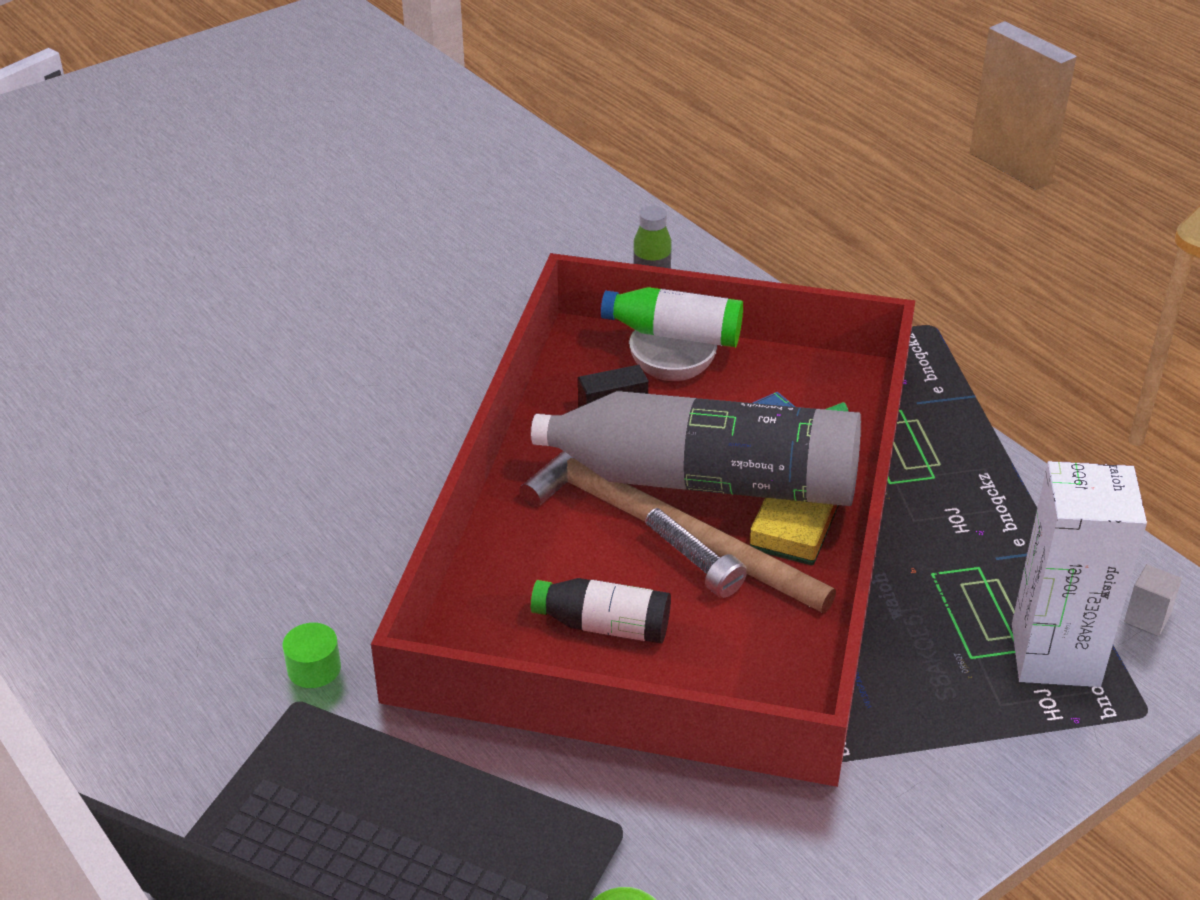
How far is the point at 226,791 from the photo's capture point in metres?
1.386

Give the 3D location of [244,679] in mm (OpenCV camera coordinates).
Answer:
(-313, 202, 1495)

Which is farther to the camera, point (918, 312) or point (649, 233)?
point (918, 312)

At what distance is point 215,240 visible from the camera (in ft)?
6.642

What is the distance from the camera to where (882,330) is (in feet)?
5.964

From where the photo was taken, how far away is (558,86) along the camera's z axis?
4.210 metres

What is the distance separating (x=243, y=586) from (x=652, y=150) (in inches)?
101.29

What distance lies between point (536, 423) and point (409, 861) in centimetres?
47.3

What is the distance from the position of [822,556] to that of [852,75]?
2870 millimetres

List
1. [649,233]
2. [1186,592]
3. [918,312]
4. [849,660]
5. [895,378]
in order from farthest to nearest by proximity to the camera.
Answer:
[918,312]
[649,233]
[895,378]
[1186,592]
[849,660]

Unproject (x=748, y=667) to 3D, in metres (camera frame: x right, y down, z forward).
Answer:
(0.131, 0.192, 1.499)

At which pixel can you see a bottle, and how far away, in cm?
(676, 315), 177.5 cm

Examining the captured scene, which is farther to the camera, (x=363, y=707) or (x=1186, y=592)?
(x=1186, y=592)

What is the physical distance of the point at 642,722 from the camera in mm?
1407

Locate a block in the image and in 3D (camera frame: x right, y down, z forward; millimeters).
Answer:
[1152,599], at (492, 133, 1509)

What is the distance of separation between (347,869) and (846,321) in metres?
0.822

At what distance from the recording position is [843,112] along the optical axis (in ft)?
13.473

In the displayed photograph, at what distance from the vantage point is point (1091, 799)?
1.392m

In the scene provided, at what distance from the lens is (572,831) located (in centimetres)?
135.5
